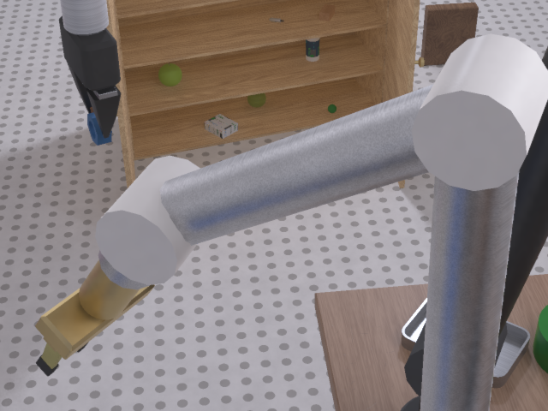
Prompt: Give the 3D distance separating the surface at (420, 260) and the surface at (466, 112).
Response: 1.95 metres

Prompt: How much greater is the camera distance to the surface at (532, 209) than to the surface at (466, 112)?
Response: 0.27 metres behind.

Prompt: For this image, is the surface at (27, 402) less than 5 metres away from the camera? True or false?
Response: True

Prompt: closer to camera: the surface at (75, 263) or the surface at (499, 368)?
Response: It looks like the surface at (499, 368) is nearer.

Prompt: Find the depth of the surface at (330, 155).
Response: It's about 0.65 metres away.

